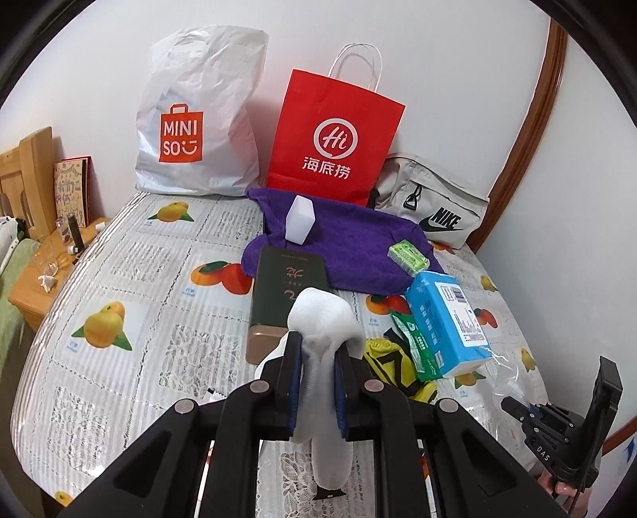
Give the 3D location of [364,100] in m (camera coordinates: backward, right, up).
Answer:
(-0.364, 0.093, 0.329)

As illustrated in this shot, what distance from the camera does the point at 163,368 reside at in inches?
7.76

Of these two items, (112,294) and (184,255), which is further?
(184,255)

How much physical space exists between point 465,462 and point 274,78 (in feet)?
2.04

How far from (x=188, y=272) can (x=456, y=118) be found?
73.0cm

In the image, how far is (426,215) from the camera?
1.724 ft

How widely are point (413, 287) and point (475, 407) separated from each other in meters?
0.21

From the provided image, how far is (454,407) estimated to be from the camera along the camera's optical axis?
0.06m

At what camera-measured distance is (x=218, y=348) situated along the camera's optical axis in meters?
0.24

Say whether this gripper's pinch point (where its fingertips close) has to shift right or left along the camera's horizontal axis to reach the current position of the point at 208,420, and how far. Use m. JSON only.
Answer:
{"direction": "left", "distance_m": 0.034}

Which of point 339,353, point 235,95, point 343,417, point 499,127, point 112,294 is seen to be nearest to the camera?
point 343,417

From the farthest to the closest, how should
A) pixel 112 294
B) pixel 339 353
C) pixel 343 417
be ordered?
pixel 112 294 → pixel 339 353 → pixel 343 417

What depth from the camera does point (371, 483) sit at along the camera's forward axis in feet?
0.56

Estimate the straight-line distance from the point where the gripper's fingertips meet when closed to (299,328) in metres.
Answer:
0.02

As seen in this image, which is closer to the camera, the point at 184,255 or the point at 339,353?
the point at 339,353

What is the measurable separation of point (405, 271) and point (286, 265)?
0.835 ft

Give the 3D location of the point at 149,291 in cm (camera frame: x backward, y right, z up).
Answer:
(-25.2, -20.4, -1.7)

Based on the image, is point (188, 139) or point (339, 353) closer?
point (339, 353)

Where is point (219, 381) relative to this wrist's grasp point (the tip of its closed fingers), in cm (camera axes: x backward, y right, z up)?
(-8.1, -9.2, -6.8)

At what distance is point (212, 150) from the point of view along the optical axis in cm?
33.8

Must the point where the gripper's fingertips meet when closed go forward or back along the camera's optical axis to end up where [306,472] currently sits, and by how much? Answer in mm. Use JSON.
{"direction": "forward", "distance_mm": 39}

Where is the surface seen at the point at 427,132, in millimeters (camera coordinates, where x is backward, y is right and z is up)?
(-520, 301, 387)

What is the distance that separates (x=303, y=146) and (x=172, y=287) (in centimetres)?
34.5

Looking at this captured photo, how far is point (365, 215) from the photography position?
505 millimetres

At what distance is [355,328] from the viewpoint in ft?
0.36

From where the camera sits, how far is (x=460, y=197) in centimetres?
52.6

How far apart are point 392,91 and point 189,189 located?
511mm
